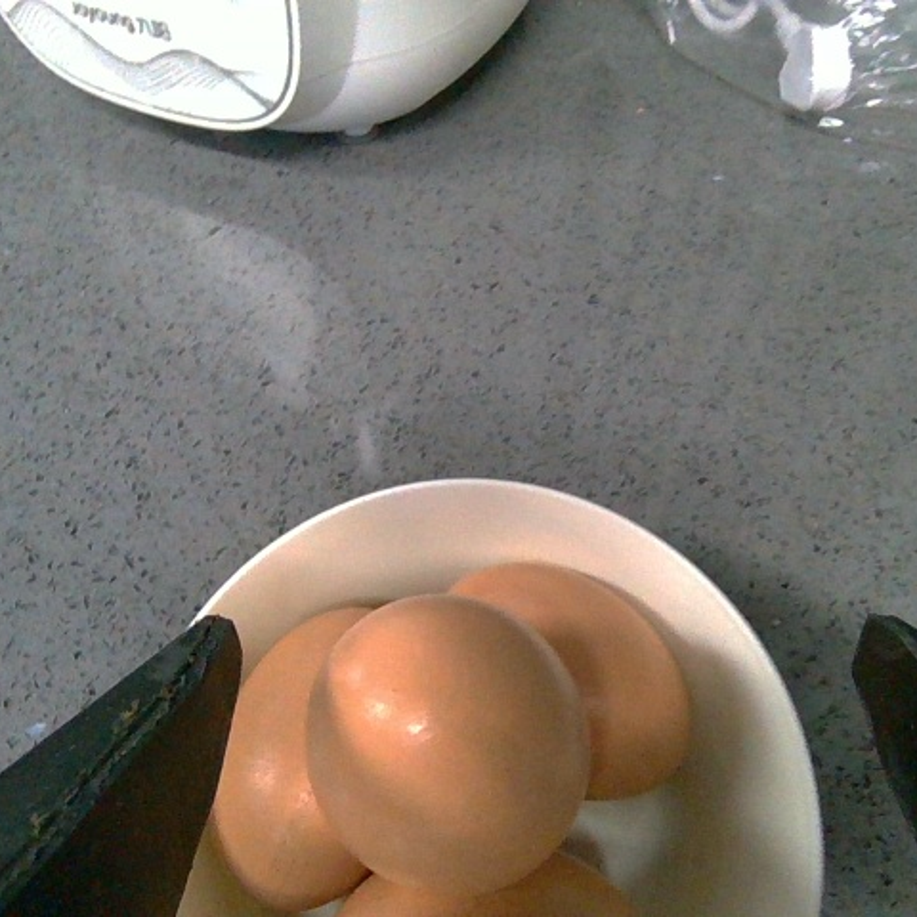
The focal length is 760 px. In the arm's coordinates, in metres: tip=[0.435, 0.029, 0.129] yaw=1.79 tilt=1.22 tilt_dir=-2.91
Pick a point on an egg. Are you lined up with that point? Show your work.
Egg: at (449, 755)
Spot straight below the gripper: (527, 658)
Gap right in the image ≈ -0.011 m
Gap up in the image ≈ -0.012 m
Image right, in the arm's axes = (cos(yaw), sin(yaw)) = (cos(1.79), sin(1.79)) = (-0.217, 0.976)
Image up, in the arm's axes = (-sin(yaw), cos(yaw)) = (-0.976, -0.217)
Move = gap right · image right + gap up · image up = -0.011 · (-0.217, 0.976) + (-0.012) · (-0.976, -0.217) = (0.014, -0.008) m
Goal = tip + move = (0.435, 0.029) + (0.014, -0.008) = (0.449, 0.021) m
Length of the move = √(0.014² + (-0.008)²) = 0.016 m
Lined up (within 0.02 m)? 0.016 < 0.02, so yes
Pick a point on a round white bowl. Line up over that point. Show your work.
Round white bowl: at (725, 841)
Spot straight below the gripper: (527, 658)
Gap right in the image ≈ 0.038 m
Gap up in the image ≈ -0.010 m
Image right, in the arm's axes = (cos(yaw), sin(yaw)) = (cos(1.79), sin(1.79)) = (-0.217, 0.976)
Image up, in the arm's axes = (-sin(yaw), cos(yaw)) = (-0.976, -0.217)
Move = gap right · image right + gap up · image up = 0.038 · (-0.217, 0.976) + (-0.010) · (-0.976, -0.217) = (0.002, 0.039) m
Goal = tip + move = (0.435, 0.029) + (0.002, 0.039) = (0.437, 0.068) m
Length of the move = √(0.002² + 0.039²) = 0.039 m
Already lined up (within 0.02 m)? 0.039 ≥ 0.02, so no
